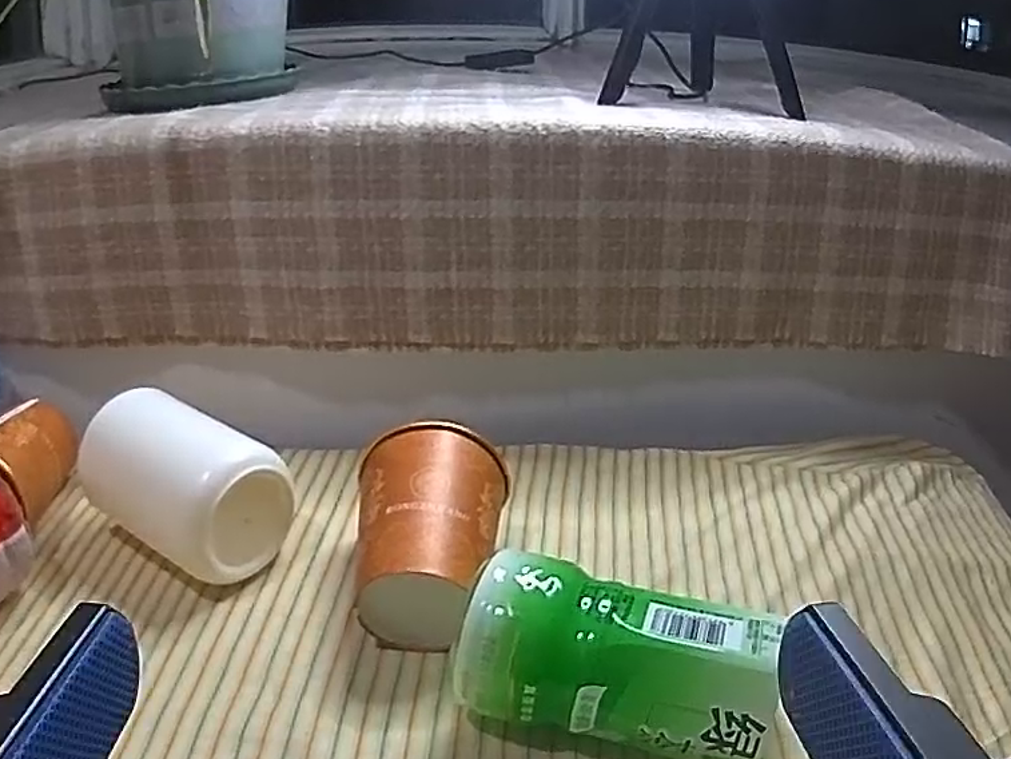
Q: With a dark bar growing down from the image's top, would the green cup located at (616,664) stay uncovered longer than the white cup located at (195,484)?
A: yes
Q: Which edge should a side-to-side scan start from, left or right, if the white cup located at (195,484) is meant to come after the green cup located at (616,664)?
A: right
Q: Suppose the green cup located at (616,664) stays put and the white cup located at (195,484) is blown away from it. Would the white cup located at (195,484) drift to the right in the photo?
A: no
Q: If a loop walks image rows from top to bottom, which of the green cup located at (616,664) or the orange paper cup located at (429,548) does it hit first?
A: the orange paper cup
